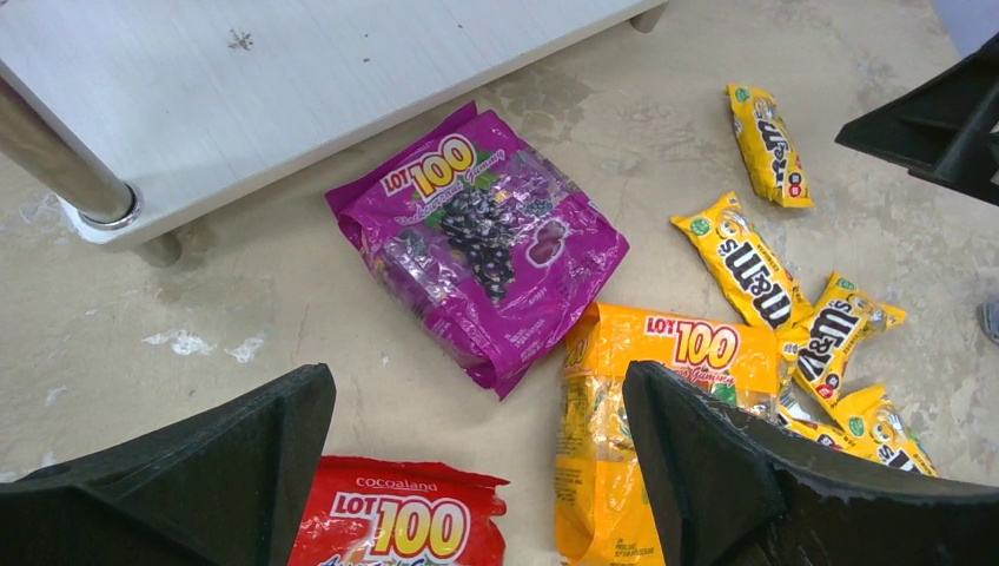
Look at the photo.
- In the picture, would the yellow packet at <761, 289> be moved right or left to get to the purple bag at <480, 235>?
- Left
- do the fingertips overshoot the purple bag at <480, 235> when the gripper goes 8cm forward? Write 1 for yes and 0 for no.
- 0
